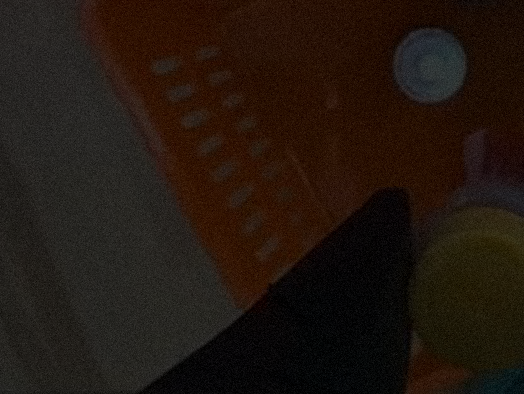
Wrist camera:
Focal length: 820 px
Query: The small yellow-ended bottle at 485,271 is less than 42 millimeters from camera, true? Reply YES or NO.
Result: NO.
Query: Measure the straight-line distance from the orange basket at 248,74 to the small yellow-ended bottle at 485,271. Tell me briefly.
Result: Somewhere around 156 millimeters.
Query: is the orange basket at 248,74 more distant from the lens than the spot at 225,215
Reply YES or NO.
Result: YES.
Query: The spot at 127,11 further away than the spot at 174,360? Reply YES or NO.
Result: NO.
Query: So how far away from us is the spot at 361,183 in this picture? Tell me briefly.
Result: The spot at 361,183 sits about 233 millimeters away.
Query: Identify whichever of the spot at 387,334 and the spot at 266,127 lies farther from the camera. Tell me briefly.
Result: The spot at 266,127, by depth.
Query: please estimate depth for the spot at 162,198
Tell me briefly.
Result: It's 246 millimeters away.
